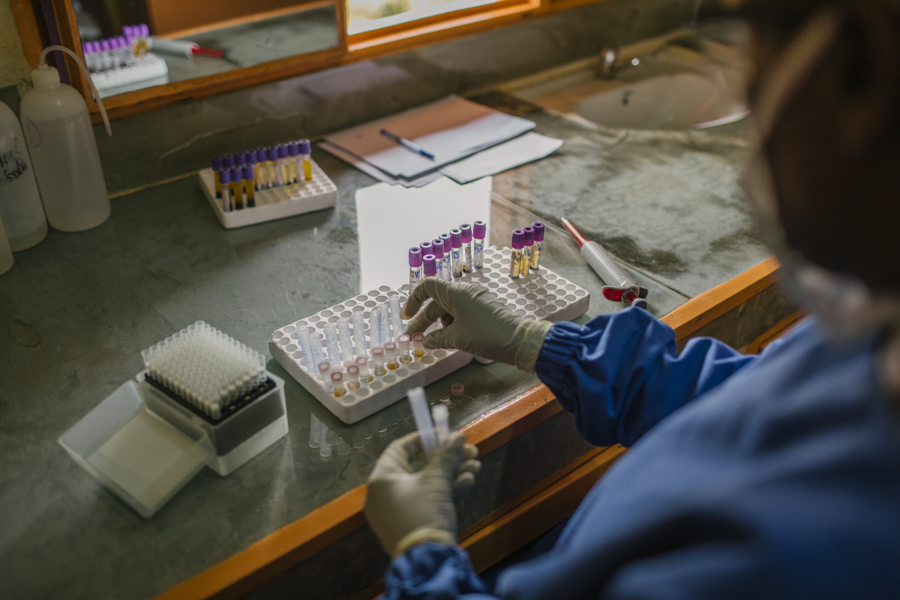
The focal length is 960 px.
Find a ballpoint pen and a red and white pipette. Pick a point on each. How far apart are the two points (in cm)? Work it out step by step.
Ballpoint pen: at (407, 144), depth ≈ 170.8 cm
Red and white pipette: at (608, 272), depth ≈ 134.4 cm
Offset in the image plane ≈ 38.3 cm
Depth offset = 170.8 - 134.4 = 36.4 cm
Total distance = sqrt(offset in the image plane^2 + depth offset^2) = sqrt(38.3^2 + 36.4^2) = 52.8 cm
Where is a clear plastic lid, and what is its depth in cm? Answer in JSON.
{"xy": [136, 450], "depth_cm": 104.3}
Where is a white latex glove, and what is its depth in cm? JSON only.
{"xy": [474, 324], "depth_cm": 116.4}
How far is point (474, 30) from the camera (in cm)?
189.3
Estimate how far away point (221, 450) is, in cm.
102.7
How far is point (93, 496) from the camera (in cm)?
102.3
